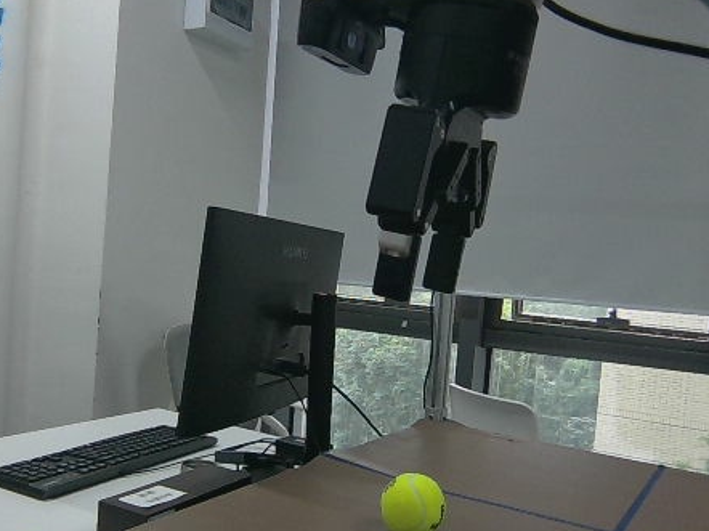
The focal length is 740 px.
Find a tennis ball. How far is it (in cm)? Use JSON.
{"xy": [414, 498], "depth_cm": 78.2}
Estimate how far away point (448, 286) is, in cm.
50.3
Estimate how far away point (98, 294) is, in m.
2.209
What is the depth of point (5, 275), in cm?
233.1
